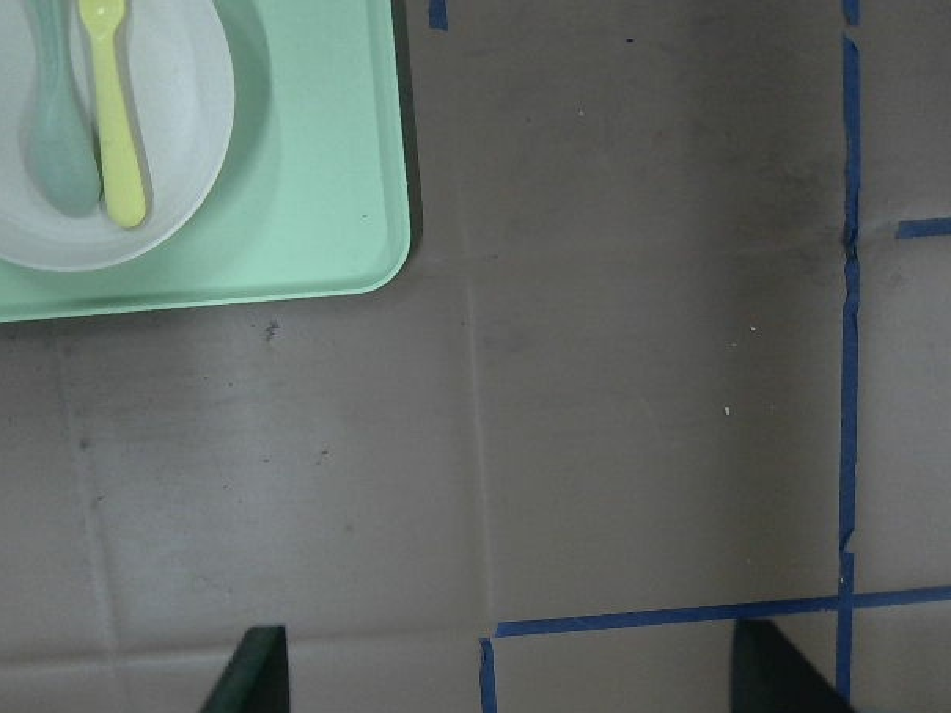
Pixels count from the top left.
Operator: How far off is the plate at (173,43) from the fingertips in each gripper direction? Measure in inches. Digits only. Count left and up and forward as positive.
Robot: [+7, +9, +11]
